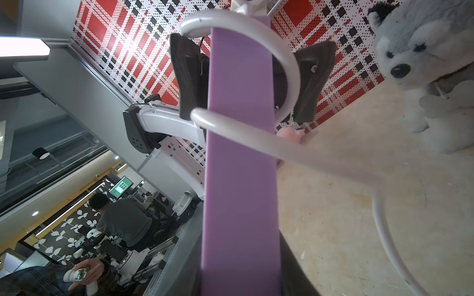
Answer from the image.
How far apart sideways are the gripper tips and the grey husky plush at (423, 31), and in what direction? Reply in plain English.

The lateral move that lines the hand up with the grey husky plush at (423, 31) is 22.2 cm right.

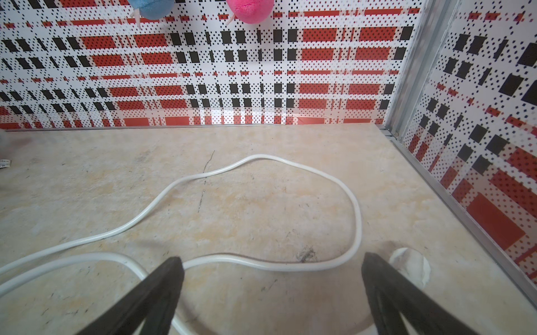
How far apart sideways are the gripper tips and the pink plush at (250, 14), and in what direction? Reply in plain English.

The lateral move that lines the hand up with the pink plush at (250, 14) is 3.3 cm left.

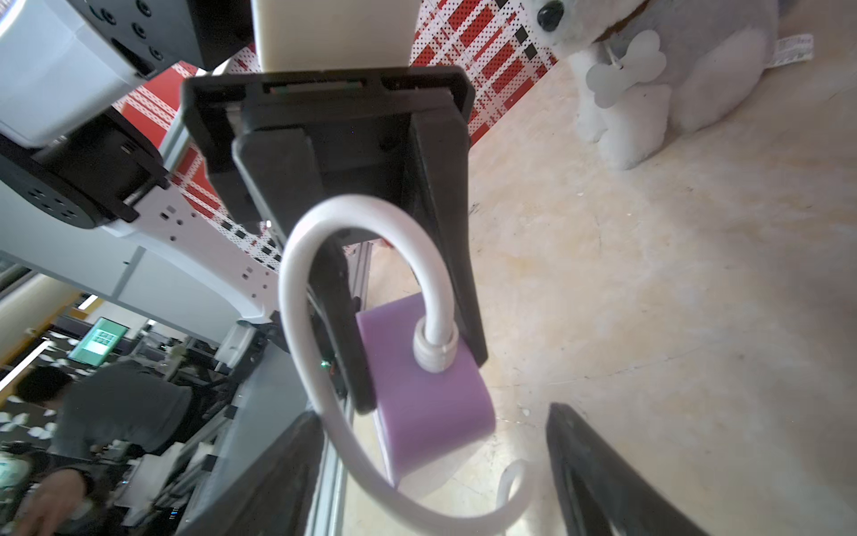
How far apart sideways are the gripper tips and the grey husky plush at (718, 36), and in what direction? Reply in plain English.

The lateral move that lines the hand up with the grey husky plush at (718, 36) is 22.0 cm right.

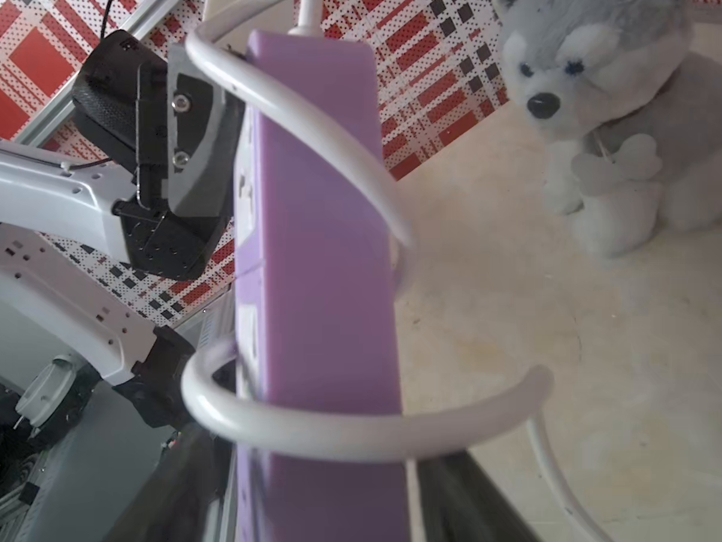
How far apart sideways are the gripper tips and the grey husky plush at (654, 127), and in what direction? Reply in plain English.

The lateral move that lines the hand up with the grey husky plush at (654, 127) is 24.3 cm right.

